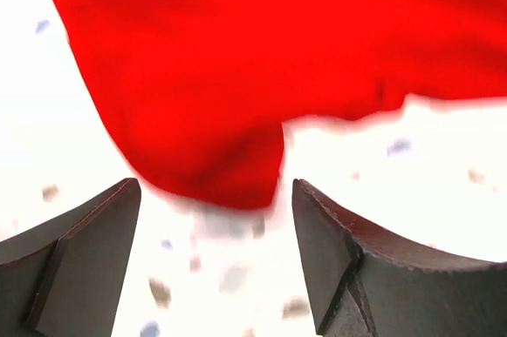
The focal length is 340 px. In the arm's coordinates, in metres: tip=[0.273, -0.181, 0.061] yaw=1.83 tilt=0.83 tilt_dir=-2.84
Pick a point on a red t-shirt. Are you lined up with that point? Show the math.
Red t-shirt: pixel (236, 50)
Going straight down, the gripper lands at: (221, 172)
Error right in the picture ≈ 0.009 m
Error up in the picture ≈ 0.071 m
Picture right, in the arm's axes = (cos(yaw), sin(yaw)) = (cos(1.83), sin(1.83)) = (-0.256, 0.967)
Picture up, in the arm's axes = (-sin(yaw), cos(yaw)) = (-0.967, -0.256)
Move = error right · picture right + error up · picture up = 0.009 · (-0.256, 0.967) + 0.071 · (-0.967, -0.256) = (-0.071, -0.009) m
Goal = tip + move = (0.273, -0.181) + (-0.071, -0.009) = (0.202, -0.190) m
Distance to move = √((-0.071)² + (-0.009)²) = 0.072 m
Lined up (within 0.02 m)? 0.072 ≥ 0.02, so no
